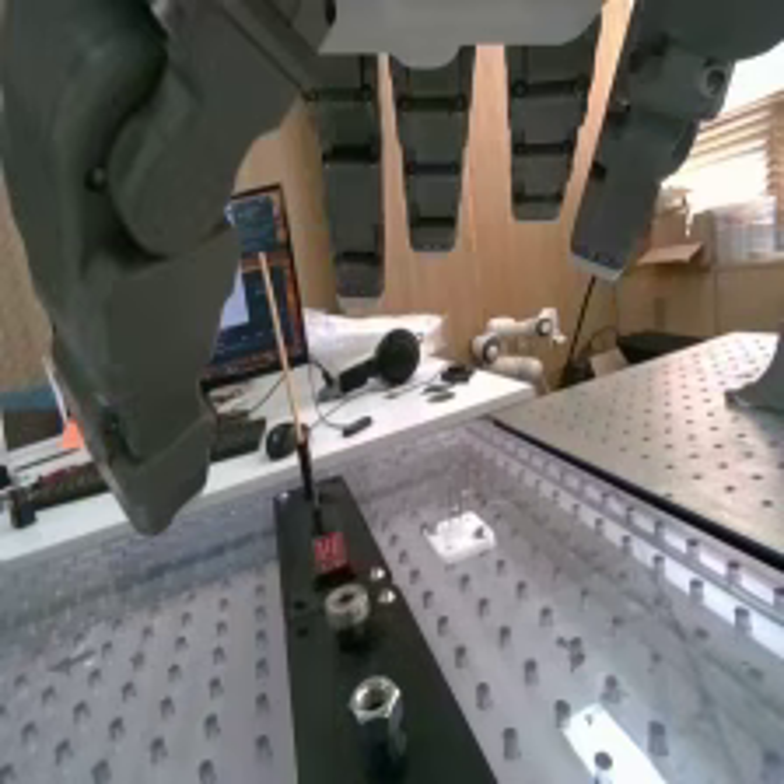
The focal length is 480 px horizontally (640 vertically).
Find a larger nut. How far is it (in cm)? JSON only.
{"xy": [376, 705], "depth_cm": 19.3}
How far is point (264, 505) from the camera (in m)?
0.47
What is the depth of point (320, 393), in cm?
123.7
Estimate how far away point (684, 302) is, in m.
2.85
